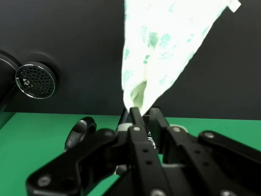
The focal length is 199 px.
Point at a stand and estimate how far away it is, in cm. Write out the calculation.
Location: (79, 133)
Edges: (66, 140), (94, 121)
Apparent size = √((94 - 66)² + (140 - 121)²) = 34 px
Real size ≈ 5.4 cm
Depth = focal length · real size / apparent size = 199 · 5.4 / 34 = 31.6 cm
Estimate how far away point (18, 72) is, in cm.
43.9
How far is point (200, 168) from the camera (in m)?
0.09
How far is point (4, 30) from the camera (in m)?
0.42
